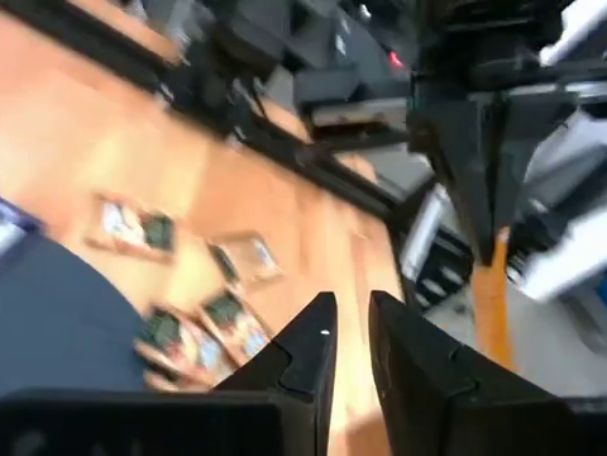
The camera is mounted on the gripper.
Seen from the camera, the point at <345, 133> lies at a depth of 23.5 centimeters.
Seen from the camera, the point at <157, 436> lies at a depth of 3.6 centimeters.
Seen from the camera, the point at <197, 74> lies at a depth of 54.9 centimeters.
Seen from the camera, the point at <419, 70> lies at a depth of 20.2 centimeters.
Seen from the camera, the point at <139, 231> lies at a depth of 39.3 centimeters.
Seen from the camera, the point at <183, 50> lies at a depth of 60.3 centimeters.
